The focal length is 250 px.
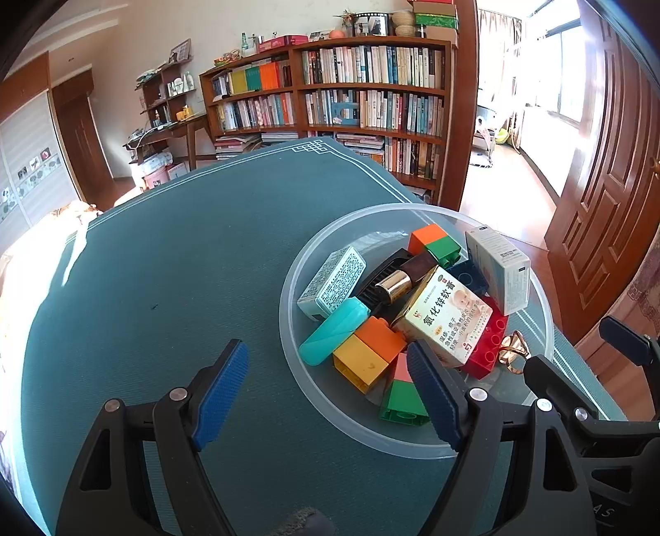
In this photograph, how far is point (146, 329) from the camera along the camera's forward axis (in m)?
0.201

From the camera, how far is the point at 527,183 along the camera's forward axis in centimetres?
201.2

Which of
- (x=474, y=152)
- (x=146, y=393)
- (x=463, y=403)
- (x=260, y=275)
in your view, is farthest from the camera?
(x=474, y=152)

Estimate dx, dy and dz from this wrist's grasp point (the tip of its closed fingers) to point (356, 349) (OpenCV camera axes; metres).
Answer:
(0.019, 0.011, 0.022)

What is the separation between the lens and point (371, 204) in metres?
0.312

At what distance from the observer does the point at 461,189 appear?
4.191 feet

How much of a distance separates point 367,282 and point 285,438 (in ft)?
0.440

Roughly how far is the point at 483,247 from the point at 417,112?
1.170 metres

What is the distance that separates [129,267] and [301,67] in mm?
1360

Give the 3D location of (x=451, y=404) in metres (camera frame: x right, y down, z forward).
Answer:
(0.040, 0.041, 0.066)

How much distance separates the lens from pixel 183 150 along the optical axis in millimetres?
2035

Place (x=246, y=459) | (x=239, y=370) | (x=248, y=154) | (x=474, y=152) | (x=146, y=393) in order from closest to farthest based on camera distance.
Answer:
1. (x=239, y=370)
2. (x=246, y=459)
3. (x=146, y=393)
4. (x=248, y=154)
5. (x=474, y=152)

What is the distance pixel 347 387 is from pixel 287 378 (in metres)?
0.043

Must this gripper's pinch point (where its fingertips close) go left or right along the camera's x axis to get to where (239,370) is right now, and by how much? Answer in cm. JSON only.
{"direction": "left", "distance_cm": 3.7}

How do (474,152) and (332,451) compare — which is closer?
(332,451)

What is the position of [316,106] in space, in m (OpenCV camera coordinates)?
(-0.053, -0.941, 1.190)

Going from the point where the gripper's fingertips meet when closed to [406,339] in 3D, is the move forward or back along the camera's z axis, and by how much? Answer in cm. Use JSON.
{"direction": "forward", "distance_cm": 2.6}

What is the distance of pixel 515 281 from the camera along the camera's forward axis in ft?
0.469

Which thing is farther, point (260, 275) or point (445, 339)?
point (260, 275)

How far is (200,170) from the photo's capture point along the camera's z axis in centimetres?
46.5

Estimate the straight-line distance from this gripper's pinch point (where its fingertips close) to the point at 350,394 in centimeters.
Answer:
5.4

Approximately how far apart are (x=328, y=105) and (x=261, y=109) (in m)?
0.478

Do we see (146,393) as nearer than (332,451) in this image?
No

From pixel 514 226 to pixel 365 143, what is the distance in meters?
1.229

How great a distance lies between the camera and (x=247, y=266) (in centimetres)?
24.9

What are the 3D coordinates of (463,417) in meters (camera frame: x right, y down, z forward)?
(0.042, 0.043, 0.060)

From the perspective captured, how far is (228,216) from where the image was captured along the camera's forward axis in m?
0.319
